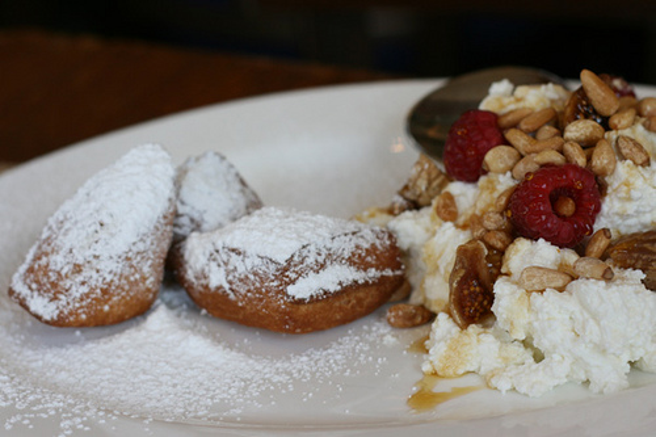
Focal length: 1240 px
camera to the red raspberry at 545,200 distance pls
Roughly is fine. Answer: 26 centimeters
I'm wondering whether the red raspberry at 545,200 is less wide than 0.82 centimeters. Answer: No
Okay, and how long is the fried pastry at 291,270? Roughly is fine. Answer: 5 centimeters
